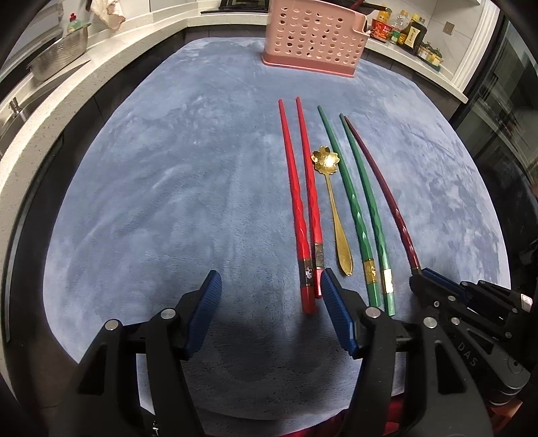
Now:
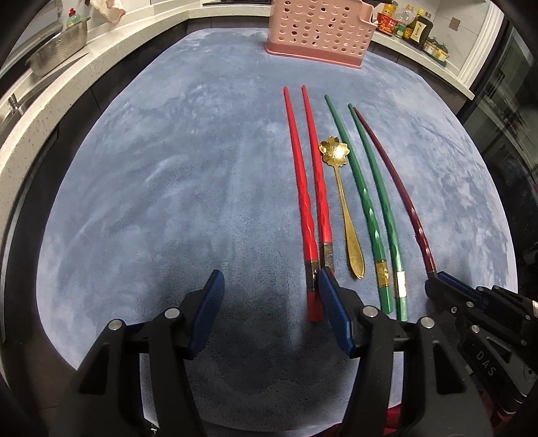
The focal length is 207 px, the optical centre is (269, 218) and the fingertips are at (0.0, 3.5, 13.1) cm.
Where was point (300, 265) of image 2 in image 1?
[294, 263]
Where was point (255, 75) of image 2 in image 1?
[252, 87]
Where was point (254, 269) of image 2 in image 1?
[253, 267]
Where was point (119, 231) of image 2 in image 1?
[128, 233]
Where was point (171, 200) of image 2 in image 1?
[177, 205]
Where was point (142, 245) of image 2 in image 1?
[150, 246]
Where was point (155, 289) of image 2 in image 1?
[163, 286]
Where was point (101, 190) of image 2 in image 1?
[109, 196]
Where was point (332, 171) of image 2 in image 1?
[323, 179]
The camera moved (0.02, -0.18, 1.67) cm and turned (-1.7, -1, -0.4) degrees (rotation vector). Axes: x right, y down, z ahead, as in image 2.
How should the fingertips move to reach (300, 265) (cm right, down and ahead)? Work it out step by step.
Match in image 1: (294, 263)
Lens distortion: small
With the camera's turn undone = (294, 263) rotated by (1.7, 1, 0.4) degrees = (297, 257)
Parallax in y = 257 - 265 = -8 px, too small to triangulate
Depth by eye ≈ 13.2 cm
Right of the camera = (x - centre x) · depth / focal length = (300 - 269) · 13.2 / 207 = 2.0 cm
Down from the camera = (y - centre y) · depth / focal length = (265 - 218) · 13.2 / 207 = 3.0 cm
From the fingertips = (right, down, depth) - fingertips = (2.0, 3.0, 13.2) - (0.0, 3.5, 13.1) = (2.0, -0.5, 0.1) cm
Between the fingers? maybe
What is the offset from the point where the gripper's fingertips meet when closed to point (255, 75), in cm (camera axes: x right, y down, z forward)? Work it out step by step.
Match in image 1: (252, 87)
Lens distortion: too large to triangulate
Depth by eye ≈ 22.9 cm
Right of the camera ≈ -1.9 cm
Down from the camera ≈ -19.1 cm
From the fingertips = (right, down, depth) - fingertips = (-1.9, -19.1, 22.9) - (0.0, 3.5, 13.1) = (-1.9, -22.6, 9.8) cm
Between the fingers? no
